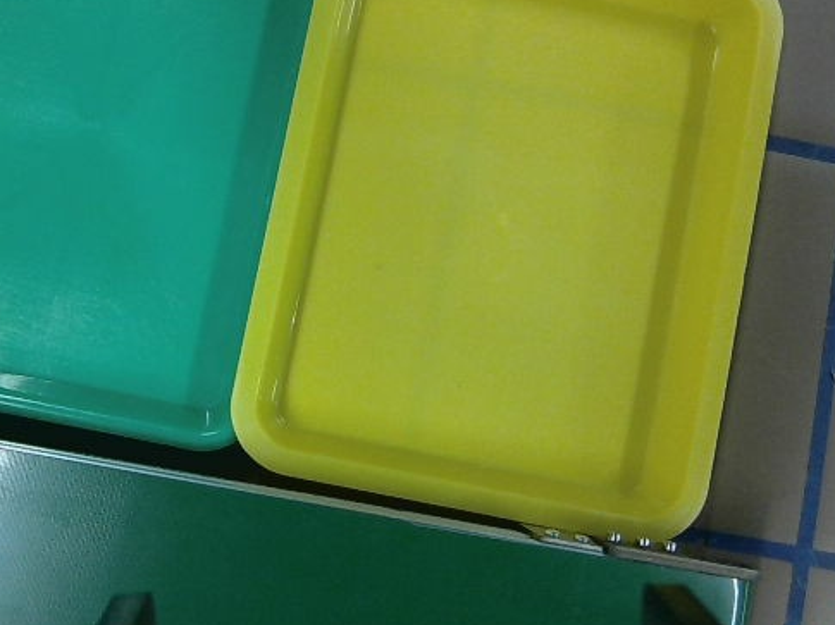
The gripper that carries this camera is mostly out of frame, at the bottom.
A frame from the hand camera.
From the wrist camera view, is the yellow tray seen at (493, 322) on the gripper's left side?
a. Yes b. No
b
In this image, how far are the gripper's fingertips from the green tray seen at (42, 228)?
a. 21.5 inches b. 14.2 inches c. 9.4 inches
b
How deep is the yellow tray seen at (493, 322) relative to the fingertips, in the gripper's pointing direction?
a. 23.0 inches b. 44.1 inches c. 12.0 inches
c
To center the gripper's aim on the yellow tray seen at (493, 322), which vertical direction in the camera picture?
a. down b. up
b
